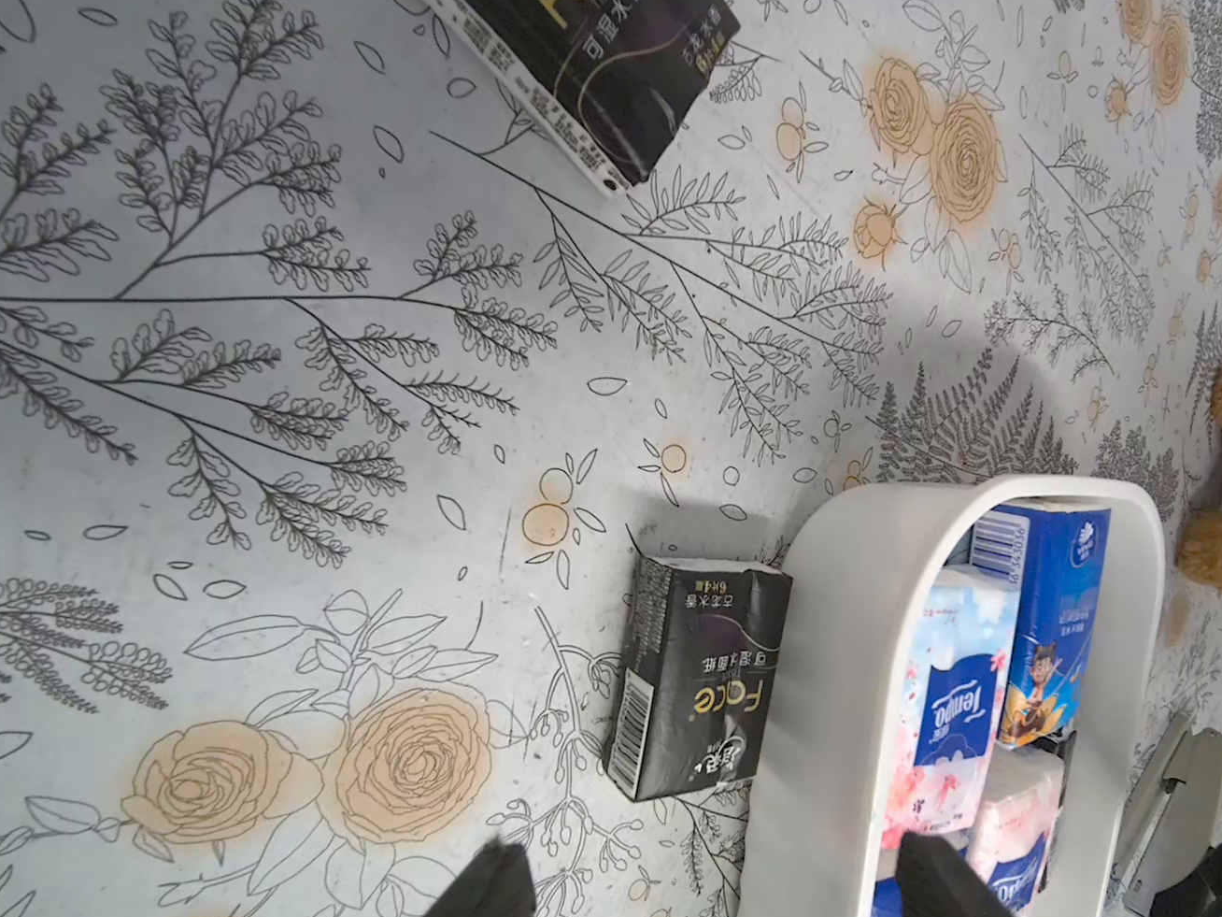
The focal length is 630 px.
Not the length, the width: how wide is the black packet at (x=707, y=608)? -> My estimate is 0.046 m.
